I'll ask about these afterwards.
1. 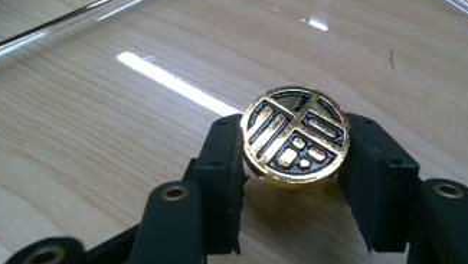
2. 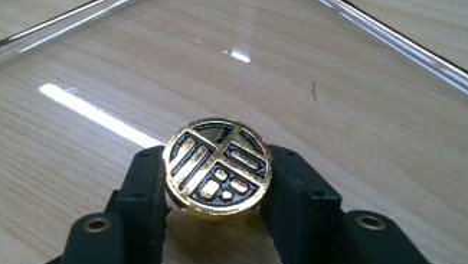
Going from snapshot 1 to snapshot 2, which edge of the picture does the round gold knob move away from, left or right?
Right

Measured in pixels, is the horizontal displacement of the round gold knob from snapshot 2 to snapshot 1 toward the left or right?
Right

